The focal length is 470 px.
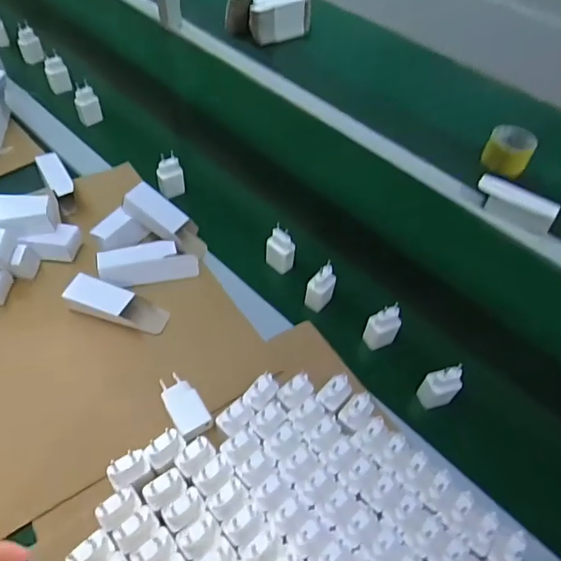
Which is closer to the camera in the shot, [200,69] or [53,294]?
[53,294]

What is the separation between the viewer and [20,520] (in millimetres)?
484

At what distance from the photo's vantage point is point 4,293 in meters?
0.637

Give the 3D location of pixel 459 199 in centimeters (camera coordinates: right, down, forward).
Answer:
(33.3, -15.0, 87.3)

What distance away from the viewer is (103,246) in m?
0.669

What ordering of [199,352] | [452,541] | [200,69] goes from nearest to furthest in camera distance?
1. [452,541]
2. [199,352]
3. [200,69]

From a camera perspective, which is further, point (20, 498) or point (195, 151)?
point (195, 151)

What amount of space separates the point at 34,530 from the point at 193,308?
0.304m

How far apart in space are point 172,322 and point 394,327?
11.71 inches

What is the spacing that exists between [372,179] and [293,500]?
67.1 cm

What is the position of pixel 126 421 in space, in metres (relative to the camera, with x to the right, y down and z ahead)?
(-0.181, 0.165, 0.552)

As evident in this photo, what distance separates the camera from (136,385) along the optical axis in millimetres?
575

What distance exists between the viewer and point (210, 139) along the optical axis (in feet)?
4.180

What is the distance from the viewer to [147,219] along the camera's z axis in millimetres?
694

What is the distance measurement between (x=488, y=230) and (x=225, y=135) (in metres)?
0.781

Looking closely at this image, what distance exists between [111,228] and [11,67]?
648 mm

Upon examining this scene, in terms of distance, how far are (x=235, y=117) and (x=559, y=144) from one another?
784 mm

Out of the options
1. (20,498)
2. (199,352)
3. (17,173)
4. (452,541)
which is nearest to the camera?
(452,541)

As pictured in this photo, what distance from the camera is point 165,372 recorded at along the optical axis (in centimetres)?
59.0

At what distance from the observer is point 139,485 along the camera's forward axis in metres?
0.468

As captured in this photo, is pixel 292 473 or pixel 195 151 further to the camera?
pixel 195 151

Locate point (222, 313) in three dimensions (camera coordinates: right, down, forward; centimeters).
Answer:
(-8.0, 4.5, 65.2)

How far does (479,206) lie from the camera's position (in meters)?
0.843
